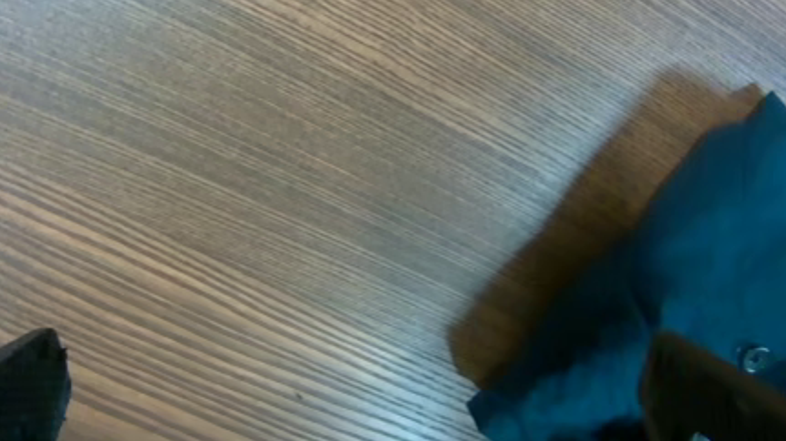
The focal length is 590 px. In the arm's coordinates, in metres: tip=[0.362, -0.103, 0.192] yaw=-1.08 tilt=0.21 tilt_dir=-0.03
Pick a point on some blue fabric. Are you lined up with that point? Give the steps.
Blue fabric: pixel (777, 256)
Where the gripper would land: (313, 106)
Offset right in the image: about 0.226 m
Offset up in the image: about -0.067 m
Image right, in the arm's axes = (cos(yaw), sin(yaw)) = (cos(-1.08), sin(-1.08)) = (0.471, -0.882)
Image up, in the arm's axes = (-sin(yaw), cos(yaw)) = (0.882, 0.471)
Move = offset right * image right + offset up * image up = 0.226 * (0.471, -0.882) + (-0.067) * (0.882, 0.471) = (0.047, -0.231) m
Goal = tip + move = (0.362, -0.103) + (0.047, -0.231) = (0.409, -0.334) m
Length of the move = sqrt(0.047^2 + (-0.231)^2) = 0.236 m
Lined up (within 0.02 m)? 0.236 >= 0.02, so no
